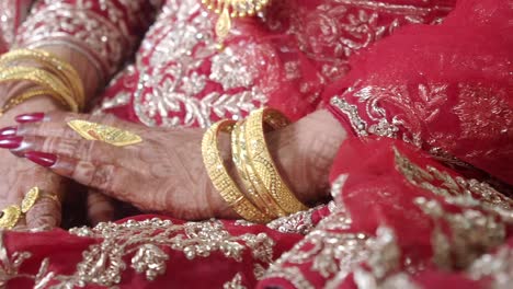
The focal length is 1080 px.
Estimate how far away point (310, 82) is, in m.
0.724
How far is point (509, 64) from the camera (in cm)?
59.0
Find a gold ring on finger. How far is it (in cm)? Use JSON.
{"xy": [104, 134], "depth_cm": 69.8}
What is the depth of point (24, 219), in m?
0.660
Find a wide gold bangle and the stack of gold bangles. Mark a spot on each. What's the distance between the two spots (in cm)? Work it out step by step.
Wide gold bangle: pixel (266, 160), depth ~ 63.9 cm
Stack of gold bangles: pixel (250, 168), depth ~ 64.0 cm
Gap across the image ~ 1.1 cm
Depth gap = 64.0 - 63.9 = 0.1 cm
Straight-line distance = sqrt(gap across the image**2 + depth gap**2) = sqrt(1.1**2 + 0.1**2) = 1.1 cm
